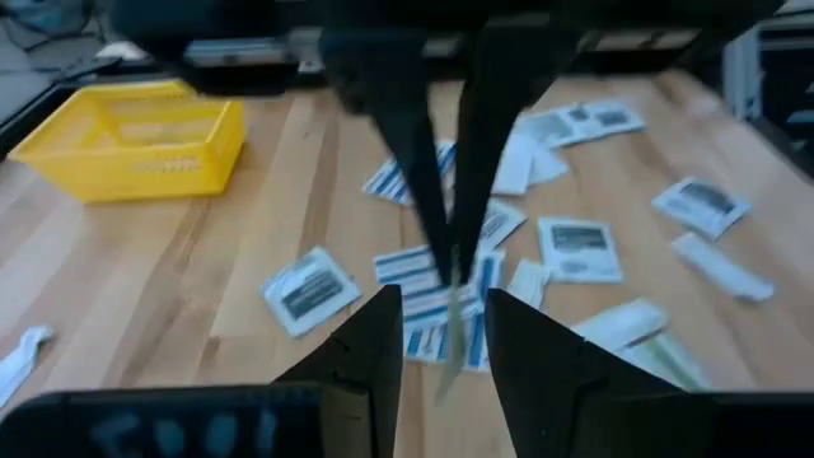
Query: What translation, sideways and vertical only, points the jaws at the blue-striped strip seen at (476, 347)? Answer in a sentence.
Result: Relative to where the gripper currently aims, the blue-striped strip seen at (476, 347) lies 27 mm to the right and 88 mm down.
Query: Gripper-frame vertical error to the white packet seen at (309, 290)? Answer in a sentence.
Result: The up/down move of the end effector in its own frame that lines it up with the white packet seen at (309, 290) is 73 mm down.
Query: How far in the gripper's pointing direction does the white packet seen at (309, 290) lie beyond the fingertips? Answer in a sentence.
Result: The approach depth from the fingertips to the white packet seen at (309, 290) is about 145 mm.
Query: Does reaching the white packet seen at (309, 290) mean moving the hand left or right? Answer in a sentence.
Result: Relative to the end effector, the white packet seen at (309, 290) falls on the left.
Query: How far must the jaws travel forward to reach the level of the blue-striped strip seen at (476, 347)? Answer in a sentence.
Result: Along the tool axis, the blue-striped strip seen at (476, 347) sits beyond the tool tip by 104 mm.
